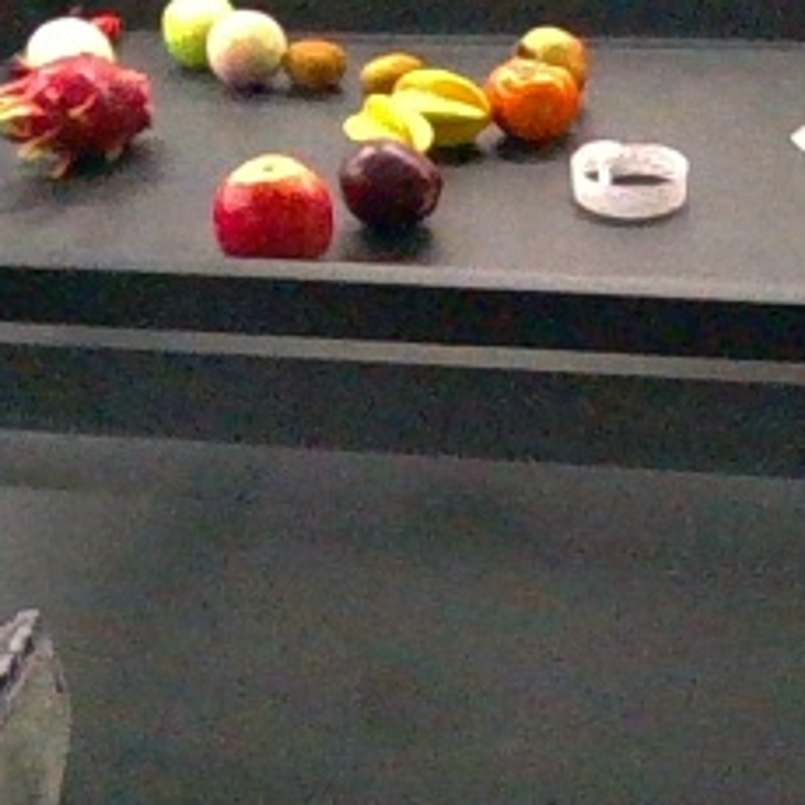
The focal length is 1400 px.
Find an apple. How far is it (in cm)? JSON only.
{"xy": [271, 204], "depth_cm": 107.0}
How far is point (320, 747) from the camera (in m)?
0.69
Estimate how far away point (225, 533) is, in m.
0.83
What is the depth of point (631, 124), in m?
1.34
